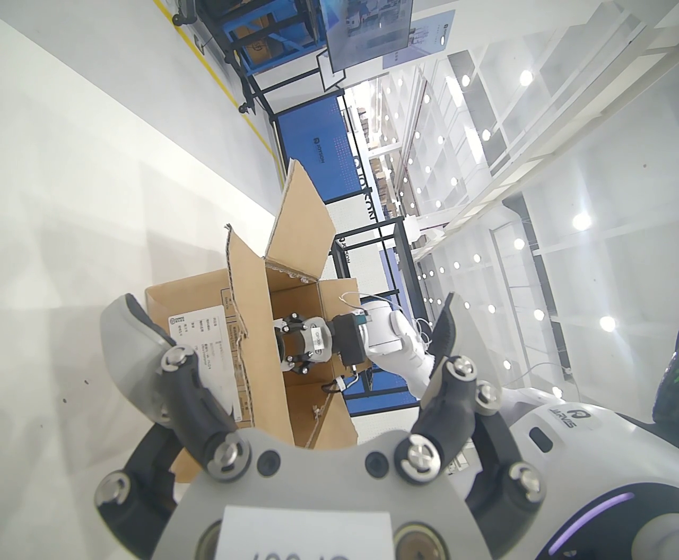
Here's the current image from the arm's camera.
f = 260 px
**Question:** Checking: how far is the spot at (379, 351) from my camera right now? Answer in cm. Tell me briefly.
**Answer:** The spot at (379, 351) has a depth from the camera of 46.2 centimetres.

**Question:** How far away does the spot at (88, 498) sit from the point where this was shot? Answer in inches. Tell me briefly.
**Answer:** From the lens, the spot at (88, 498) is about 7.4 inches away.

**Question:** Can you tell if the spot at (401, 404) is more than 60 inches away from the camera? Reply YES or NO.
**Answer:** YES

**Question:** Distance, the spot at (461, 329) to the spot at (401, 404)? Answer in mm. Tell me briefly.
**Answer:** The straight-line distance between the spot at (461, 329) and the spot at (401, 404) is 3480 millimetres.

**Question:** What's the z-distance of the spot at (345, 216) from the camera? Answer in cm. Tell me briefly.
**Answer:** From the lens, the spot at (345, 216) is about 353.7 centimetres away.

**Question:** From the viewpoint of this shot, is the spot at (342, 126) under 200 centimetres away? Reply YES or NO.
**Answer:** NO

